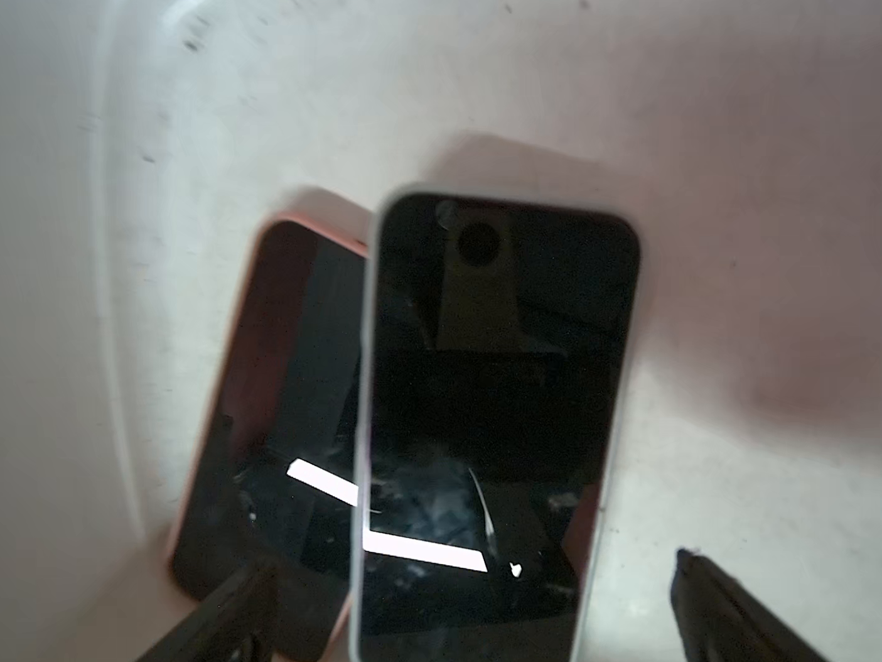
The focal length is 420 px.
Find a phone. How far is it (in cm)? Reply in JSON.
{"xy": [459, 569], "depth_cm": 14.1}
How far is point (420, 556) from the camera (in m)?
0.14
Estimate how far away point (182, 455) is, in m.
0.18
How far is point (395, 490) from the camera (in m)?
0.14
